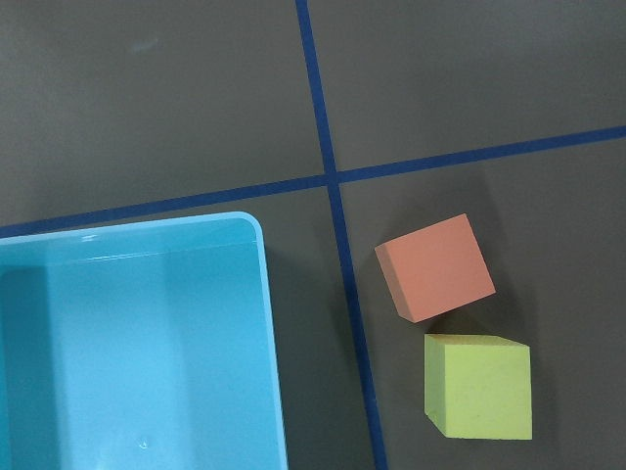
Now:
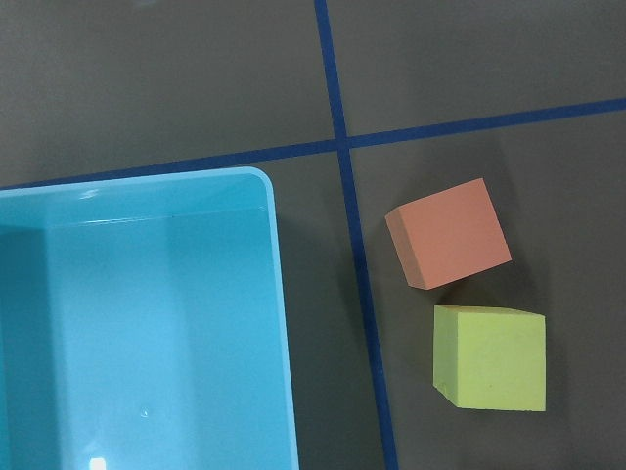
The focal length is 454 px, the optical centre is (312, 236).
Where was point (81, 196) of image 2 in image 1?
[80, 240]
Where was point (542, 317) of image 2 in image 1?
[527, 348]
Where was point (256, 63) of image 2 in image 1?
[248, 102]
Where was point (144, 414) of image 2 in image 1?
[143, 445]
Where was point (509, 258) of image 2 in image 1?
[493, 291]
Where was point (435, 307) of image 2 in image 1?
[425, 337]
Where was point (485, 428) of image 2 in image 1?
[476, 455]
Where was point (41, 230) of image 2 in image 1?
[42, 268]
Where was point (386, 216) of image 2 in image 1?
[376, 249]
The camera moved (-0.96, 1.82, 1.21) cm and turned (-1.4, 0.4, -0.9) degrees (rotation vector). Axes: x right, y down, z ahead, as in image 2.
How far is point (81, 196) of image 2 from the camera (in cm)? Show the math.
Match in image 1: (80, 240)
Lens distortion: small
Corrected for the turn = (80, 240) rotated by (1.4, -0.4, 0.9) degrees = (76, 225)
Disparity in y = 225 - 196 = 29 px
Pixels from centre = 225 - 236 = -11 px
Depth = (focal length * move down - pixels from centre * move ahead) / disparity = (454 * 1.82 - (-11) * 1.21) / 29 = (826.28 - (-13.31)) / 29 = 839.59 / 29 = 29.0 cm
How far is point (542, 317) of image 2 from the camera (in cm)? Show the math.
Match in image 1: (527, 348)
Lens distortion: small
Corrected for the turn = (527, 348) rotated by (1.4, -0.4, 0.9) degrees = (520, 339)
Disparity in x = 520 - 542 = -22 px
Pixels from centre = 520 - 312 = 208 px
Depth = (focal length * move right - pixels from centre * move ahead) / disparity = (454 * (-0.96) - 208 * 1.21) / (-22) = (-435.84 - 251.68) / (-22) = -687.52 / (-22) = 31.3 cm
